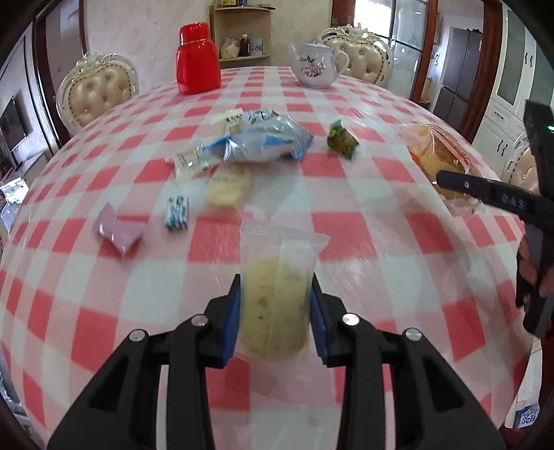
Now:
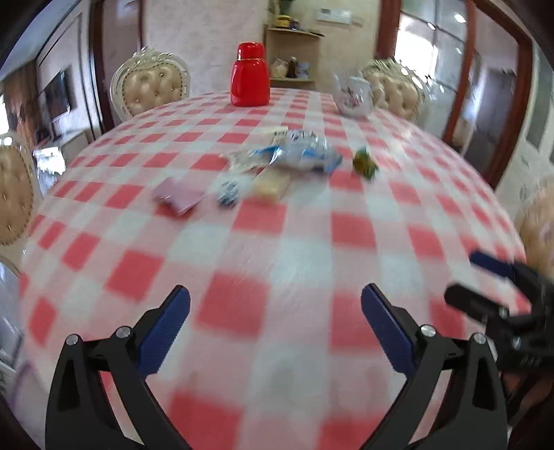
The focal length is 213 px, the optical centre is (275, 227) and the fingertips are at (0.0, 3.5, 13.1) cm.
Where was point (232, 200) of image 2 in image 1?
[182, 221]
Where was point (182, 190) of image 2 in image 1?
[122, 219]
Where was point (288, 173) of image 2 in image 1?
[249, 169]
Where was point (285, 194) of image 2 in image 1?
[249, 197]
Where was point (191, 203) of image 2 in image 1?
[134, 234]
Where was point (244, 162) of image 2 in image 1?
[194, 163]
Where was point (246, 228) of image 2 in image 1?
[203, 257]
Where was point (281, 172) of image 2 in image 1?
[239, 169]
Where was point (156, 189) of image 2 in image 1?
[96, 219]
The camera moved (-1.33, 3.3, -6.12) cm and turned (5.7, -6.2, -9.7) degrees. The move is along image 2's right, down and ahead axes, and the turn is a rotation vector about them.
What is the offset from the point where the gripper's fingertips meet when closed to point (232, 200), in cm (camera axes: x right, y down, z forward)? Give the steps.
Match in image 1: (182, 221)
Lens distortion: small
With the camera's turn undone = (182, 221) rotated by (-5.7, 6.2, 9.7) degrees = (209, 229)
Shift in y = 229 − 200 = 29 px
Pixels from centre = 229 − 227 = 2 px
Depth = (focal length × move down − pixels from centre × move ahead) ÷ shift = (213 × 3.3 − 2 × (-6.12)) ÷ 29 = (702.9 − (-12.24)) ÷ 29 = 715.14 ÷ 29 = 24.7 cm
Right of the camera ≈ -5.2 cm
Down from the camera ≈ -3.1 cm
Offset = (right, down, depth) − fingertips = (-5.2, -3.1, 24.7) − (0.0, 3.5, 13.1) = (-5.2, -6.6, 11.6) cm
If I closed now, would that point be between the fingertips? no
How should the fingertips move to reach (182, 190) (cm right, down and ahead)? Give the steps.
Match in image 1: (122, 219)
Lens distortion: too large to triangulate
Depth ≈ 24.7 cm
Right of the camera ≈ -11.8 cm
Down from the camera ≈ -4.6 cm
Offset = (right, down, depth) − fingertips = (-11.8, -4.6, 24.7) − (0.0, 3.5, 13.1) = (-11.8, -8.1, 11.6) cm
If I closed now, would that point be between the fingertips? no
